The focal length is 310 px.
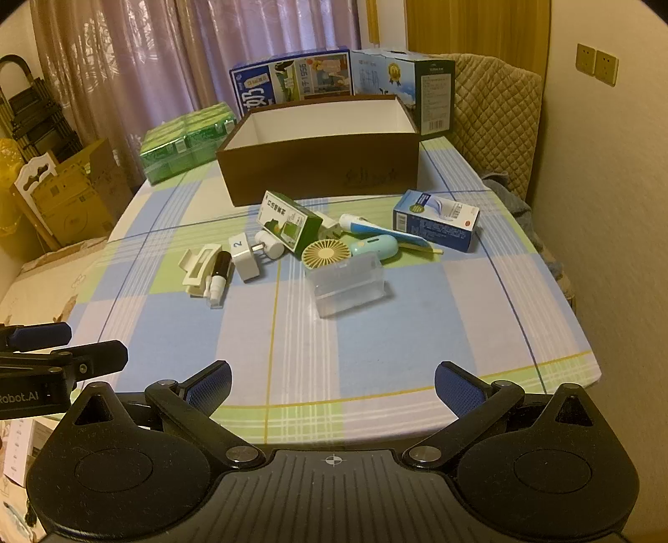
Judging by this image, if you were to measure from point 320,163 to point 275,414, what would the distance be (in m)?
0.387

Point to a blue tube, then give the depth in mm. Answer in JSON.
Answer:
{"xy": [376, 232], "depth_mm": 429}

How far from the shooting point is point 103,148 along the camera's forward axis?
100.5 centimetres

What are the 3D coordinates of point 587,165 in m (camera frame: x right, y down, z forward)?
(0.757, -0.369, 0.644)

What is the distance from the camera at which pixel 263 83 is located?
60.2cm

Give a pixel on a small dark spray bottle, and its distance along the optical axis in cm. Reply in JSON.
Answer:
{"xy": [219, 276], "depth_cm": 41.5}

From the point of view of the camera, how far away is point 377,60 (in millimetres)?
605

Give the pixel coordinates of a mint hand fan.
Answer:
(330, 253)

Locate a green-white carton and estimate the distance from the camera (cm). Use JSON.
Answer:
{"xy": [288, 222], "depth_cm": 43.6}

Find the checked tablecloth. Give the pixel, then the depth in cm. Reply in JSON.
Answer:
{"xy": [397, 334], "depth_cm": 34.6}

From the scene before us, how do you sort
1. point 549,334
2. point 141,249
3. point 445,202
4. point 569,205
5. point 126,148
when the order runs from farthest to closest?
point 126,148 > point 569,205 > point 141,249 > point 445,202 > point 549,334

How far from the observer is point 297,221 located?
16.65 inches

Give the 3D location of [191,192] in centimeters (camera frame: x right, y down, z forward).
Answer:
(-31.7, -21.6, 62.6)

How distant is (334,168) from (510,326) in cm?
36.3

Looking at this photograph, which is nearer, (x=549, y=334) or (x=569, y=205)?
(x=549, y=334)

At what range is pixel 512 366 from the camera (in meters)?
0.295

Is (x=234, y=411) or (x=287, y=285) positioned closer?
(x=234, y=411)

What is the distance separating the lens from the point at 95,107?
123.1cm

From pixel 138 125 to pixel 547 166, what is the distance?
2.072 m

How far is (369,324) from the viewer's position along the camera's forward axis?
359mm

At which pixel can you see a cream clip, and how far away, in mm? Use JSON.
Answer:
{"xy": [198, 267], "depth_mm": 430}

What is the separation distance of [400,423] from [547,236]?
1023mm

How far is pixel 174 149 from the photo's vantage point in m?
0.646
